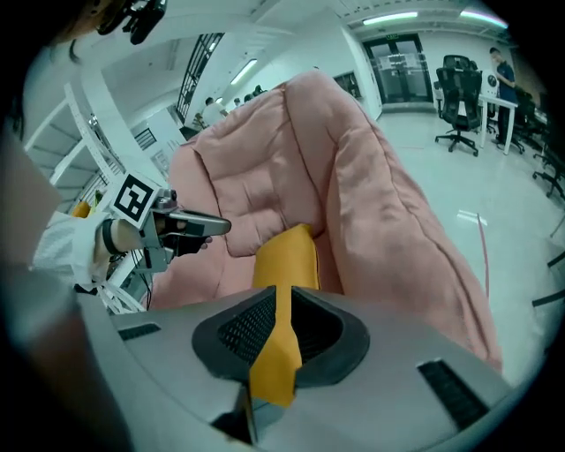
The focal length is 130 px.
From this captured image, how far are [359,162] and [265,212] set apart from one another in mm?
314

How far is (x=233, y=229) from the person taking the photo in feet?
1.467

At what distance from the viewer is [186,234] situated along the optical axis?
178mm

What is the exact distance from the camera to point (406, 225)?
0.112 metres

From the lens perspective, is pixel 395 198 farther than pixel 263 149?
No

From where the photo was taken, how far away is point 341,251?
0.614 feet

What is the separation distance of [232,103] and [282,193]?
446.9 cm

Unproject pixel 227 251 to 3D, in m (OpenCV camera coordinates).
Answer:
(-0.197, 0.094, 0.458)

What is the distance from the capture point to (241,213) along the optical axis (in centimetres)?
45.0

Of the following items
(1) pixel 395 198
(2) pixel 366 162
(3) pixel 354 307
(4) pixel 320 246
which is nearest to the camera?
(3) pixel 354 307

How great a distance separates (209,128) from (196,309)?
54.2 centimetres

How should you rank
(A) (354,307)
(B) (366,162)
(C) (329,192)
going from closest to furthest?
1. (A) (354,307)
2. (B) (366,162)
3. (C) (329,192)

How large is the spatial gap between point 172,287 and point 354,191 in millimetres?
455

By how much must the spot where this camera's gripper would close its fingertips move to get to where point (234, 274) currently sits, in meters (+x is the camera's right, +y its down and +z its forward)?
(-0.143, 0.105, 0.290)

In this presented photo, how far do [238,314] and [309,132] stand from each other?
14.39 inches

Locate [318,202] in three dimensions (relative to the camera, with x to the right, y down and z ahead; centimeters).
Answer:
(9.8, -6.1, 35.3)

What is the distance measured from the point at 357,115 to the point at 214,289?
54.6 centimetres

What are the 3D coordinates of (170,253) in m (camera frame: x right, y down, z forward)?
(-0.181, 0.047, 0.179)

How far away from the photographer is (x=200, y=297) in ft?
1.013

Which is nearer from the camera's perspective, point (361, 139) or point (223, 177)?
point (361, 139)

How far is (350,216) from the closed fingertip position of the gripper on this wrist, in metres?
0.144

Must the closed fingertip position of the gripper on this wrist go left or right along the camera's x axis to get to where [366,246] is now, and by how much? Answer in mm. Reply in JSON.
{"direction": "right", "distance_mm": 106}

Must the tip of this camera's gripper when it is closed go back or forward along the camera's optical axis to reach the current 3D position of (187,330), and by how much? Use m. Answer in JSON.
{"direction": "back", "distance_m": 0.062}

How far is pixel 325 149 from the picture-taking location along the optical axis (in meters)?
0.270

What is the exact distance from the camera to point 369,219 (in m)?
0.152

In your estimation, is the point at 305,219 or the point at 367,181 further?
the point at 305,219

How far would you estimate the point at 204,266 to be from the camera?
1.197 feet
